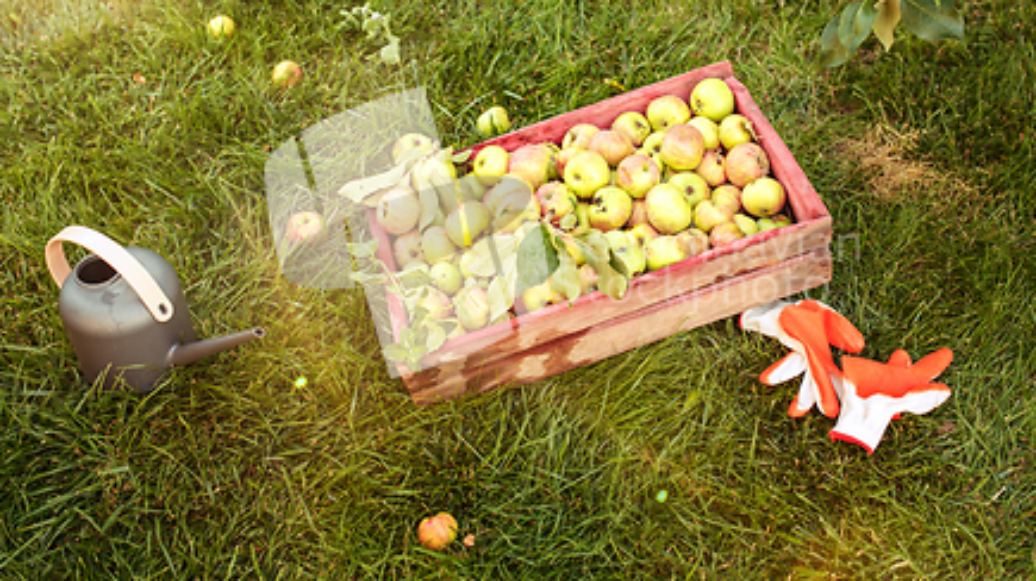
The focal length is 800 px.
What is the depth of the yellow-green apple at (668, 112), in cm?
259.0
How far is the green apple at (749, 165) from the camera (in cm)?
243.8
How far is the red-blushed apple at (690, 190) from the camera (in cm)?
244.3
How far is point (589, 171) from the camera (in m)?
2.410
